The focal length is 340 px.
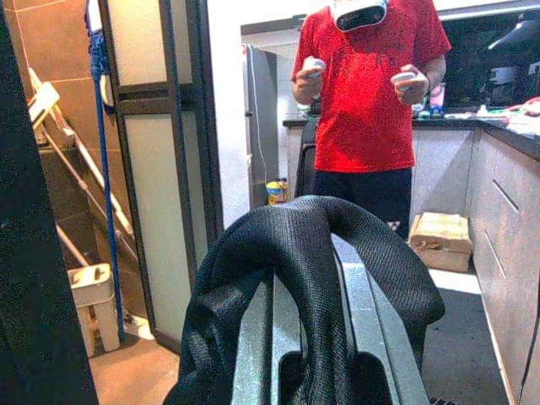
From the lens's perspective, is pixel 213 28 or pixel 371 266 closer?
pixel 371 266

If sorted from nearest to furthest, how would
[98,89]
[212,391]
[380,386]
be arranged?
[380,386] → [212,391] → [98,89]

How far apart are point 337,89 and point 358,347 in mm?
1115

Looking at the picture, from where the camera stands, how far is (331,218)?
0.378 ft

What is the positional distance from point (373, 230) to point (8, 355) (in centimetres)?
48.3

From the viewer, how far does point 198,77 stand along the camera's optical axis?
3.440 ft

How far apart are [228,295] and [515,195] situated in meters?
1.257

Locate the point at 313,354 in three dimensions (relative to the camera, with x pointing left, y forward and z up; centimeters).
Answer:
(-0.9, 7.0, -3.2)

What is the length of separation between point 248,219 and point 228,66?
3.906 feet

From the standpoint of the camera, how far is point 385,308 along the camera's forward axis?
0.079m

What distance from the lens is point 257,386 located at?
6.4 centimetres

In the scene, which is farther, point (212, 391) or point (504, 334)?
point (504, 334)

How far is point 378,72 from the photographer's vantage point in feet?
3.391

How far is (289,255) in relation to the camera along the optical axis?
85 millimetres

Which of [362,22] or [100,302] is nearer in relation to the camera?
[362,22]

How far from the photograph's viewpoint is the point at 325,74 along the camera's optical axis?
1113mm

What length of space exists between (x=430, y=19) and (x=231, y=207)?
888 millimetres

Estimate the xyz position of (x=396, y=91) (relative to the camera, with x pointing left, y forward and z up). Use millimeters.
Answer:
(-353, 951, 302)

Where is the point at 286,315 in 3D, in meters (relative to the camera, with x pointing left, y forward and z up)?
(-0.003, 0.076, -0.026)

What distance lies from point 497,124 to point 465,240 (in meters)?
0.596

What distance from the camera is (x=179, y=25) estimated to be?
39.92 inches

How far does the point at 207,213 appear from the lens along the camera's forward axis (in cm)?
117.5

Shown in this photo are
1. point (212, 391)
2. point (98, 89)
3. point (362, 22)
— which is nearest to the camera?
point (212, 391)
